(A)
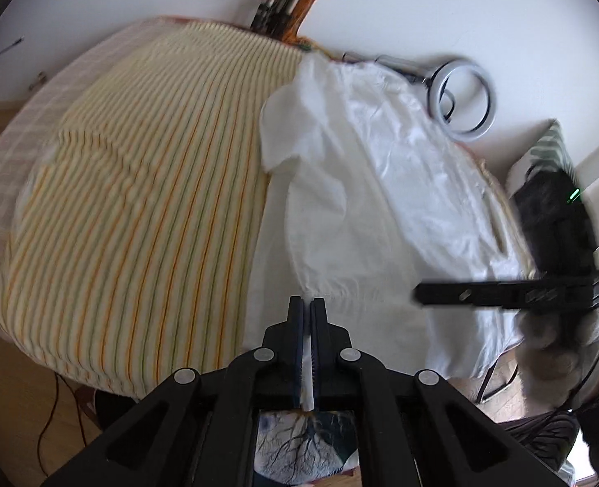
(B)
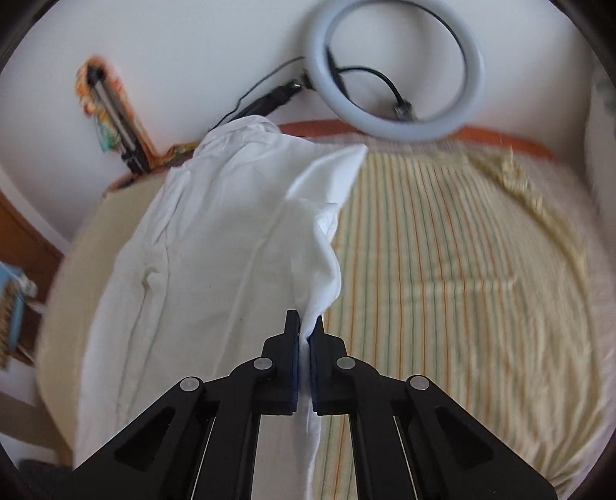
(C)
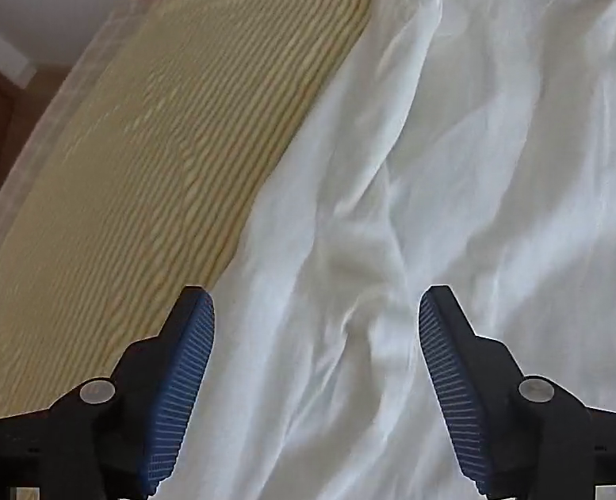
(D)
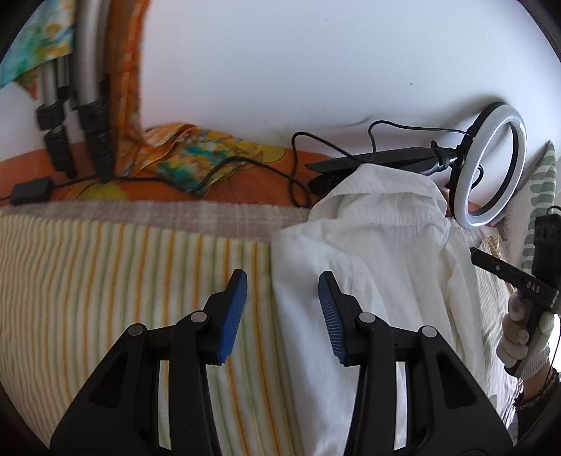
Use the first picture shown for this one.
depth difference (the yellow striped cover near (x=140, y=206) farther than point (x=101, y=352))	4.8 cm.
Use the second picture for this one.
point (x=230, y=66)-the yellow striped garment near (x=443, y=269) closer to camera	The yellow striped garment near (x=443, y=269).
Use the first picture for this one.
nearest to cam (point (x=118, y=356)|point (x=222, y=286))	Point (x=118, y=356).
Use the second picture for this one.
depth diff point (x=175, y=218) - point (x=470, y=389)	16.3 cm.
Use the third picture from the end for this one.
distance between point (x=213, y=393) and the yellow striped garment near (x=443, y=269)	16.6 cm.
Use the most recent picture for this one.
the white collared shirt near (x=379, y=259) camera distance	14.7 cm.
